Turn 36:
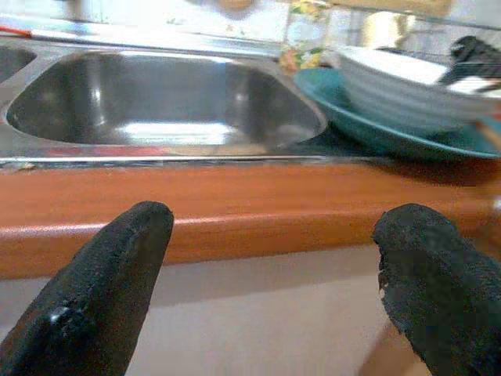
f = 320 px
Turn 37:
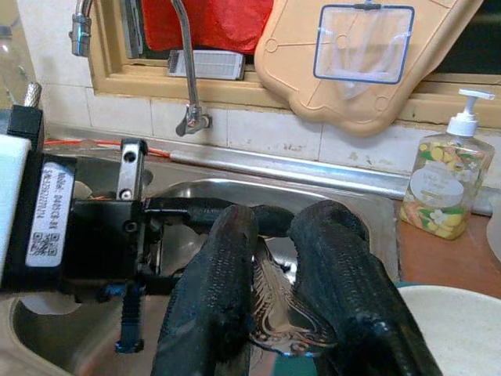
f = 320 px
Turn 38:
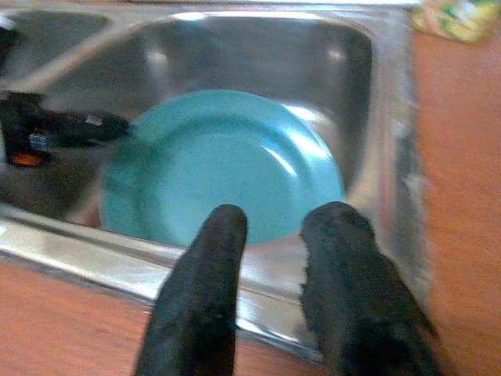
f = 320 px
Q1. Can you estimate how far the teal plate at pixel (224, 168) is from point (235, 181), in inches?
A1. 0.8

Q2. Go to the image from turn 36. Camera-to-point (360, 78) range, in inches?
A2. 10.3

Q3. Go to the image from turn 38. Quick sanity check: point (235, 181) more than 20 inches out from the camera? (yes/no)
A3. no

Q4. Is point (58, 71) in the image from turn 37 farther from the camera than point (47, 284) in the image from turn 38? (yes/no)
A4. yes

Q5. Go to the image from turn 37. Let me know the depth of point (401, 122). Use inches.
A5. 19.5

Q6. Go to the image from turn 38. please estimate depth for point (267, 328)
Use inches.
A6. 5.2

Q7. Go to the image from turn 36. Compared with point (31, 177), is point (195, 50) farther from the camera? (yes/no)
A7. yes

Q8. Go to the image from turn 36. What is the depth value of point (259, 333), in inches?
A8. 11.7

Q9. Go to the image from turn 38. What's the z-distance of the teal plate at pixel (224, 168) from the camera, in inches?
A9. 12.8

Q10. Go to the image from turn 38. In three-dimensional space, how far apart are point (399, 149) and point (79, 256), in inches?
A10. 8.2

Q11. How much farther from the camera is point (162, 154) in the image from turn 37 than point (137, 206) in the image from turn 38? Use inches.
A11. 14.1

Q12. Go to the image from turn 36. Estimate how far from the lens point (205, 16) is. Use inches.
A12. 23.9

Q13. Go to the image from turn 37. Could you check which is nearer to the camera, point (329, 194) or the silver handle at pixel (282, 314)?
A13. silver handle at pixel (282, 314)

